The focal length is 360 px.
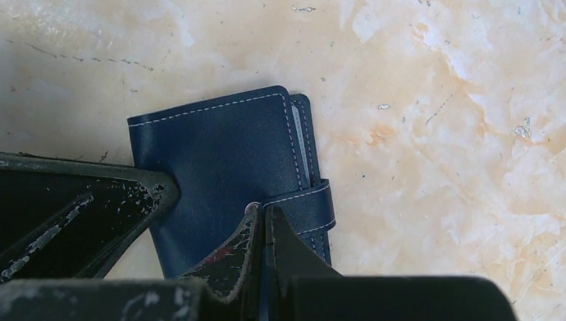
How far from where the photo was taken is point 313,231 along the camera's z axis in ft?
0.53

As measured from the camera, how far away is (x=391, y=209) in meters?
0.19

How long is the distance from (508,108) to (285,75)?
0.13m

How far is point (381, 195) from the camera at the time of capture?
0.611 feet

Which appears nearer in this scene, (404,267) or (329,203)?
(329,203)

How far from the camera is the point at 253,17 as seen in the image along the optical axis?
6.48 inches

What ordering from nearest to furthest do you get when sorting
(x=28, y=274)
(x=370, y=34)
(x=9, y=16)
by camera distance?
1. (x=28, y=274)
2. (x=9, y=16)
3. (x=370, y=34)

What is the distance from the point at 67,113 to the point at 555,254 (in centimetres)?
27.7

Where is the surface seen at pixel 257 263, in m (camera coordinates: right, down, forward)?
(-0.007, 0.027, 0.094)

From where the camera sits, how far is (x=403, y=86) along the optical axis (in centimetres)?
18.4

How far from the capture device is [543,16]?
0.653 ft

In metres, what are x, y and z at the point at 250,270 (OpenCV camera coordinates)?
(-0.008, 0.026, 0.084)

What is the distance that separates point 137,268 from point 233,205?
56 millimetres

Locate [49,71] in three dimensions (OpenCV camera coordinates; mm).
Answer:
(-99, -38, 148)

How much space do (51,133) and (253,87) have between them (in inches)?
3.56

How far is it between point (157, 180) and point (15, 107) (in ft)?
0.23

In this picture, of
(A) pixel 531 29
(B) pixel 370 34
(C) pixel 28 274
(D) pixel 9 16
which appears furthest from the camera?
(A) pixel 531 29

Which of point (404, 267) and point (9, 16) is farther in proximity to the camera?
point (404, 267)

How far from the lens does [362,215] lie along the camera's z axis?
0.18 m

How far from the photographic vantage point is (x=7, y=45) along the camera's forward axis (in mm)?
144

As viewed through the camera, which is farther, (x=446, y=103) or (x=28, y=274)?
(x=446, y=103)

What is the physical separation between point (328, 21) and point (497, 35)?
9.7 centimetres

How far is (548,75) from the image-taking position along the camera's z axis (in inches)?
7.99
